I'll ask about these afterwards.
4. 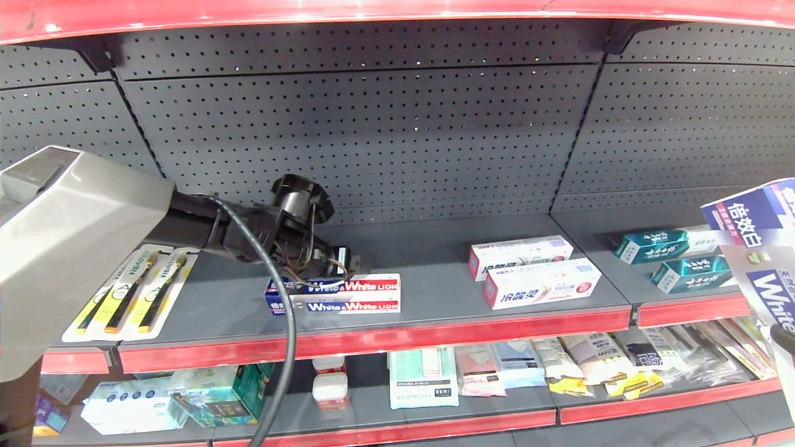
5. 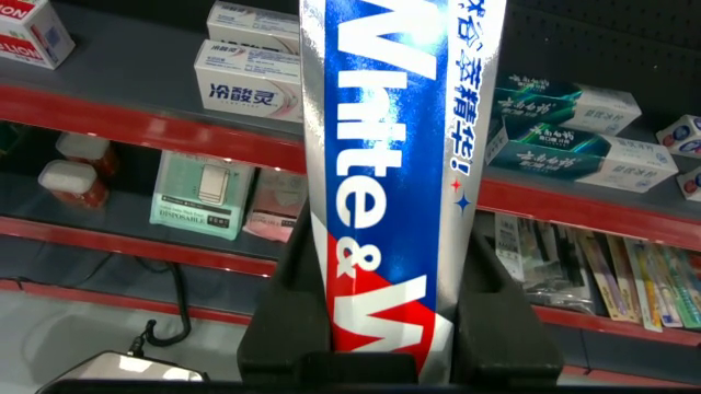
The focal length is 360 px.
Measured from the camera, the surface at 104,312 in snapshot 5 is 1.078 meters away.
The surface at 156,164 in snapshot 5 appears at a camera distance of 0.802 meters.
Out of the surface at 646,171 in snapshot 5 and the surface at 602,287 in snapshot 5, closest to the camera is the surface at 646,171 in snapshot 5.
